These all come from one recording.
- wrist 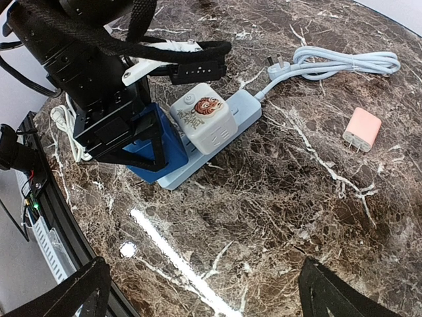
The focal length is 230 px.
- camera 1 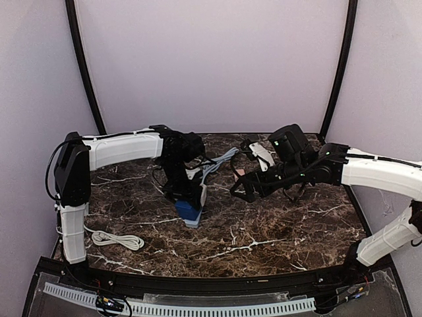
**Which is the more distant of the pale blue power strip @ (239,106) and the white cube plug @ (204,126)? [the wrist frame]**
pale blue power strip

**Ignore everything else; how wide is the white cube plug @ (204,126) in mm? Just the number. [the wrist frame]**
55

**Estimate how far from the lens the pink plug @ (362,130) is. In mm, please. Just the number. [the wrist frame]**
236

